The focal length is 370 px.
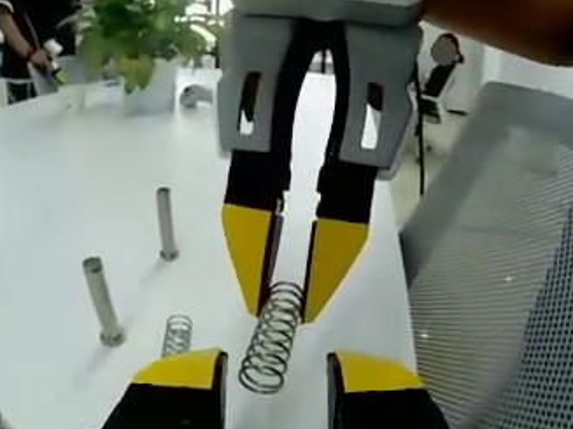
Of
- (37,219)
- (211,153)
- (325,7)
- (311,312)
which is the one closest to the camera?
(325,7)

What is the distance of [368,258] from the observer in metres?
0.309

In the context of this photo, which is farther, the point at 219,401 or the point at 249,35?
the point at 249,35

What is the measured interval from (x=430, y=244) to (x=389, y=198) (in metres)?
0.131

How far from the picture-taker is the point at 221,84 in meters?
0.143

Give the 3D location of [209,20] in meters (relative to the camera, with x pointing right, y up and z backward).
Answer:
(-0.189, 0.466, -0.793)

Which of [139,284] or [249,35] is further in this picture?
[139,284]

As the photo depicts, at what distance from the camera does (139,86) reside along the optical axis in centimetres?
74.1

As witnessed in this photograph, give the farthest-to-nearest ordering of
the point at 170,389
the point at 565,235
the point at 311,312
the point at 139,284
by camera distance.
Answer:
the point at 139,284 → the point at 565,235 → the point at 311,312 → the point at 170,389

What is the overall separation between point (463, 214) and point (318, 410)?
0.189m

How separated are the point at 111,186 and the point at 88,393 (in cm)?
30.1

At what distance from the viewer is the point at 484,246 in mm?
241

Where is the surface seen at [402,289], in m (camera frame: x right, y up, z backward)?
(0.088, -0.059, -0.272)

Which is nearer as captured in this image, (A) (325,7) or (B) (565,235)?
(A) (325,7)

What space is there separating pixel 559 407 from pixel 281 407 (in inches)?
5.69

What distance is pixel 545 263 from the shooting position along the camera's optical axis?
182mm

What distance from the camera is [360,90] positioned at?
0.135 meters

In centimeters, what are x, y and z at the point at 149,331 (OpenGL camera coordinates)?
(-8.5, -7.5, -21.3)

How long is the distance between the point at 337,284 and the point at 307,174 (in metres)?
0.349

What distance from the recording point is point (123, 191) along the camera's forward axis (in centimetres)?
39.9

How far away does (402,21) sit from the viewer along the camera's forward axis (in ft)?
0.411

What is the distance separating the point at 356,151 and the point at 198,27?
0.790 meters

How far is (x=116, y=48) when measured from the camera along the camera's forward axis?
26.84 inches
